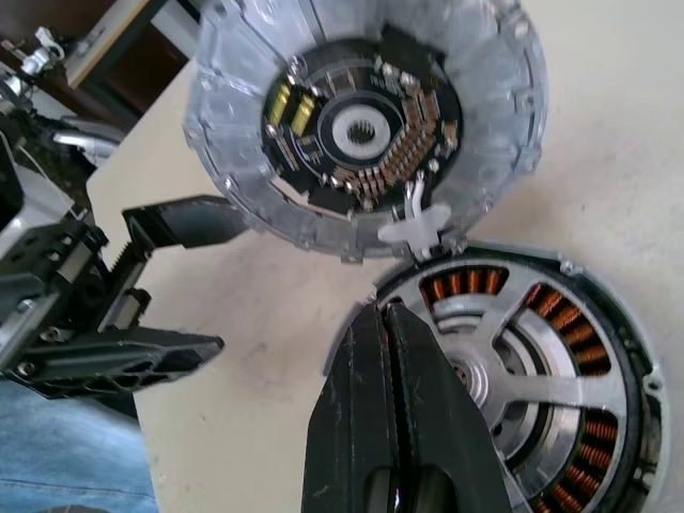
Depth estimate for pixel [600, 493], please.
[1] 1.9 inches
[2] 3.5 inches
Answer: 2
Depth estimate for the lid at [480, 127], please.
[1] 2.1 inches
[2] 7.8 inches
[3] 4.1 inches
[4] 1.1 inches
Answer: 3
Depth estimate for pixel [561, 364], please.
[1] 4.0 inches
[2] 1.0 inches
[3] 2.0 inches
Answer: 1
Depth estimate for the spoked rotor at [502, 354], please.
[1] 2.4 inches
[2] 4.4 inches
Answer: 2
Depth estimate for pixel [171, 205], please.
[1] 4.0 inches
[2] 23.4 inches
[3] 7.2 inches
[4] 13.0 inches
Answer: 3
